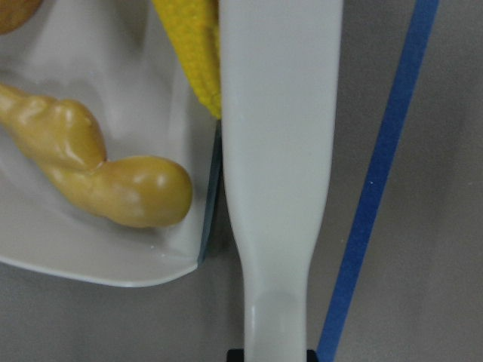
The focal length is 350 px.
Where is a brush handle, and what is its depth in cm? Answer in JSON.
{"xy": [281, 43], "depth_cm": 9.8}
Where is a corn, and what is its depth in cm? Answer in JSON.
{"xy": [190, 20], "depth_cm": 11.8}
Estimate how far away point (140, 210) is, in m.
0.16
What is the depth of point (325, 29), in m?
0.10
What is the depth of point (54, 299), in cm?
21.5
